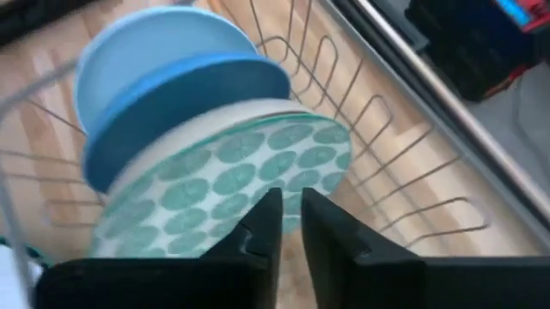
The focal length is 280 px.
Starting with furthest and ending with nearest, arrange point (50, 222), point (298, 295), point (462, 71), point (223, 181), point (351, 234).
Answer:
point (462, 71), point (50, 222), point (298, 295), point (223, 181), point (351, 234)

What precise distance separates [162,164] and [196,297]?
0.436 ft

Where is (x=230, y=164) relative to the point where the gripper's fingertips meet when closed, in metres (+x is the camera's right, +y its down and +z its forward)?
(-0.039, -0.012, 0.072)

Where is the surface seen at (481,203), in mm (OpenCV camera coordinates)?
(234, 56, 314)

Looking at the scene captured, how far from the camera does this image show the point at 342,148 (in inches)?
8.93

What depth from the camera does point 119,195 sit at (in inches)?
6.38

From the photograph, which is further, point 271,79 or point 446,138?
point 446,138

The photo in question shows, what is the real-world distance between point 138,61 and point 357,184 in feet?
0.865

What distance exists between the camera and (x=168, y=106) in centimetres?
18.8

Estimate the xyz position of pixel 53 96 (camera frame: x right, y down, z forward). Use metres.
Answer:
(-0.342, -0.089, 0.429)

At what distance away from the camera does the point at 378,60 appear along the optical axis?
38.3cm

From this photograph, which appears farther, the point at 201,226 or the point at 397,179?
the point at 397,179

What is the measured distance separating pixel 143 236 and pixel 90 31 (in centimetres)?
43.3

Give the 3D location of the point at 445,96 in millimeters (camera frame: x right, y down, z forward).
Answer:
(205, -69, 335)

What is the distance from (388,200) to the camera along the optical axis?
32.8 centimetres

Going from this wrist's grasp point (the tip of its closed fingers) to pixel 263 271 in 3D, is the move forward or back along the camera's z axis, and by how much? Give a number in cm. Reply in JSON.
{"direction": "back", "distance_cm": 5.7}

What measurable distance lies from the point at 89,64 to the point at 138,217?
0.459 ft

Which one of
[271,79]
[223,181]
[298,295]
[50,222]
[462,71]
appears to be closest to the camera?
[223,181]

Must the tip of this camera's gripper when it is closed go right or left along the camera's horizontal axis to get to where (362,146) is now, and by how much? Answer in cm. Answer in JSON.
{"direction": "right", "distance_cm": 9.8}

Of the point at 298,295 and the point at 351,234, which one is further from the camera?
the point at 298,295

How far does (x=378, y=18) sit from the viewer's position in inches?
14.82

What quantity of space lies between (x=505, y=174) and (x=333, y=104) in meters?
0.209

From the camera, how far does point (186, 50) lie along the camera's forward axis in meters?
0.246

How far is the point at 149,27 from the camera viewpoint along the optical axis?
226 mm

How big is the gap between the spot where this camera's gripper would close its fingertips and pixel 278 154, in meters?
0.090

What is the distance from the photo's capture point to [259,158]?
19.0 centimetres

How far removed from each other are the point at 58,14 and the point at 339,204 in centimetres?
54.5
